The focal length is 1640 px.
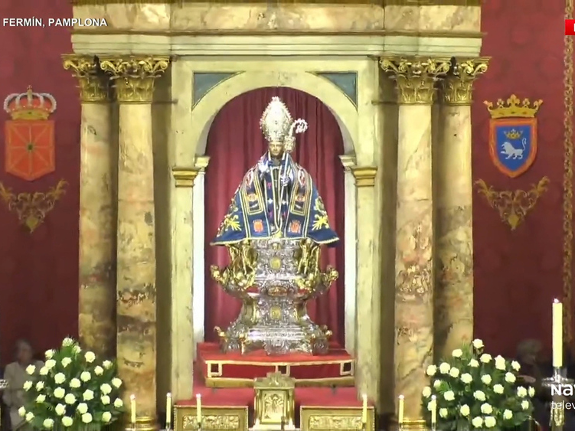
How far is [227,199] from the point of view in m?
14.6

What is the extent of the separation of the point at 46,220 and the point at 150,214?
8.78ft

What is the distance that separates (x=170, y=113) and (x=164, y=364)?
2.09 metres

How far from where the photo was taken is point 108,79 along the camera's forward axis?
13432mm

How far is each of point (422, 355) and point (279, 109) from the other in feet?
7.84

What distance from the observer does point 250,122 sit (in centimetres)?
1460

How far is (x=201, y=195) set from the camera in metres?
14.5

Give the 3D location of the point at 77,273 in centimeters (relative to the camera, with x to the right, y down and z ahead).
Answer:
(-201, 56, 1574)

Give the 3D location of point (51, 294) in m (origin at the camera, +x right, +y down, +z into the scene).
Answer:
(-2.26, 0.76, 15.76)

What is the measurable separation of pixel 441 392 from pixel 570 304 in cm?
315

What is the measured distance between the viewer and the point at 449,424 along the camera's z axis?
13130 mm

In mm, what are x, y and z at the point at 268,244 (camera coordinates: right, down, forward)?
(-162, 247, 13929)

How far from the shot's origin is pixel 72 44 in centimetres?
1366

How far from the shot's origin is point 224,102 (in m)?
13.4

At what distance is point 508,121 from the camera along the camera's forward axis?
15.8 m

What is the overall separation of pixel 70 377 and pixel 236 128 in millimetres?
2808

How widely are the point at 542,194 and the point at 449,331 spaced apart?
8.88 feet

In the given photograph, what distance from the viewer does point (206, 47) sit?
43.7 ft
